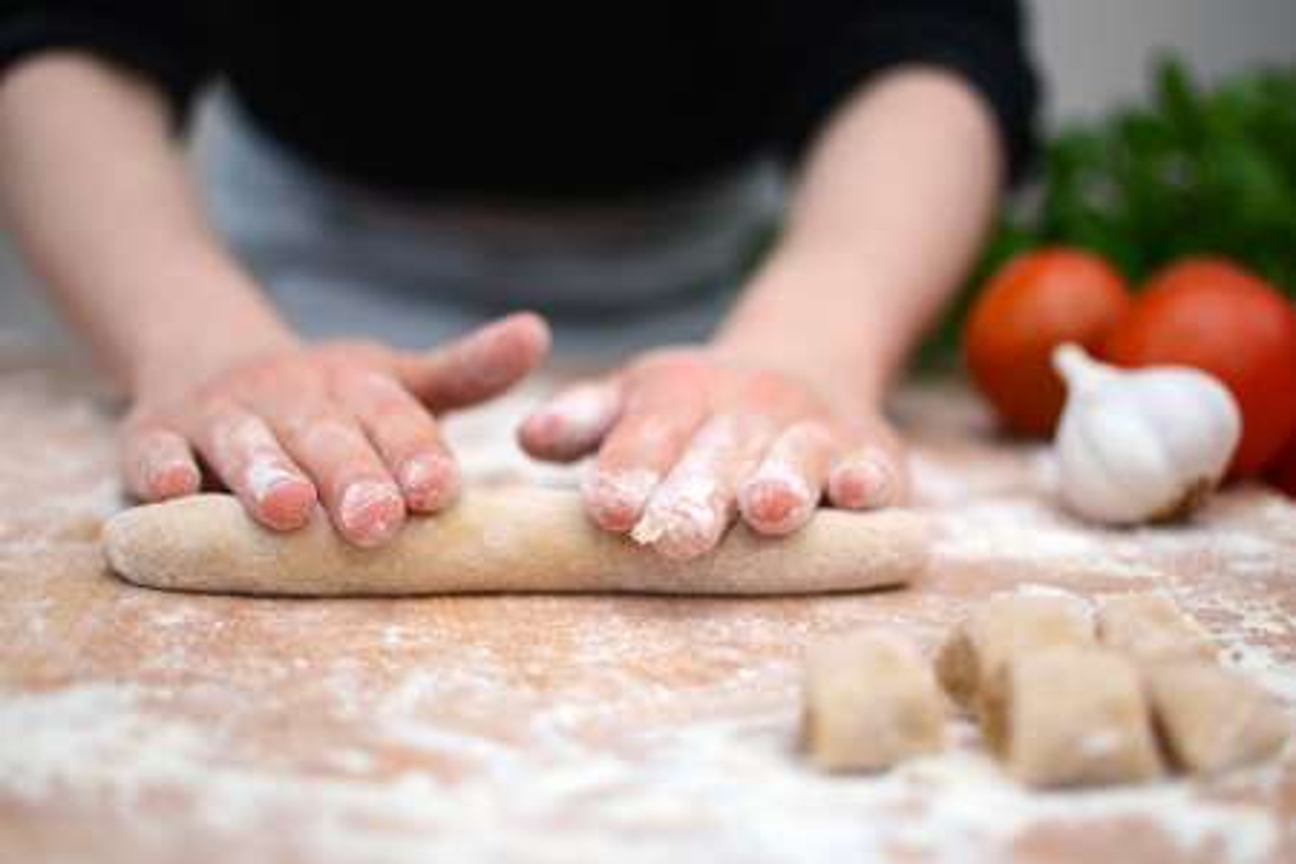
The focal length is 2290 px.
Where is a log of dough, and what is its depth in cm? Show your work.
Location: (496, 551)
Edges: (105, 545), (923, 557)
Size in the image = sqrt((923 - 105)**2 + (557 - 545)**2) = 818 px
Actual size ~ 30.1 cm
Distance = focal length * actual size / size in the image = 2290 * 30.1 / 818 = 84.3 cm
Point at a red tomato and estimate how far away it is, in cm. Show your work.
Location: (1038, 329)
Edges: (995, 407), (1084, 252)
Size in the image = sqrt((1084 - 995)**2 + (407 - 252)**2) = 179 px
Actual size ~ 8.5 cm
Distance = focal length * actual size / size in the image = 2290 * 8.5 / 179 = 108.7 cm
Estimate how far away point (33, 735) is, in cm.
71.9
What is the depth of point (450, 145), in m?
1.244
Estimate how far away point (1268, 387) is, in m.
1.000
